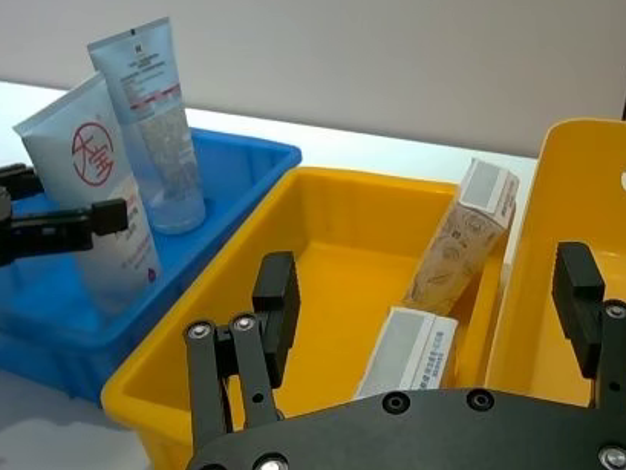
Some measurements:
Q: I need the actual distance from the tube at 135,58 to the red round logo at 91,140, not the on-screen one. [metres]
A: 0.091 metres
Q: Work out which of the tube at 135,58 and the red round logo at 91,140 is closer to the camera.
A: the red round logo
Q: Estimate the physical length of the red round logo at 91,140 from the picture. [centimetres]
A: 3.6 centimetres
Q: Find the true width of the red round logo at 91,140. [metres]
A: 0.022 metres
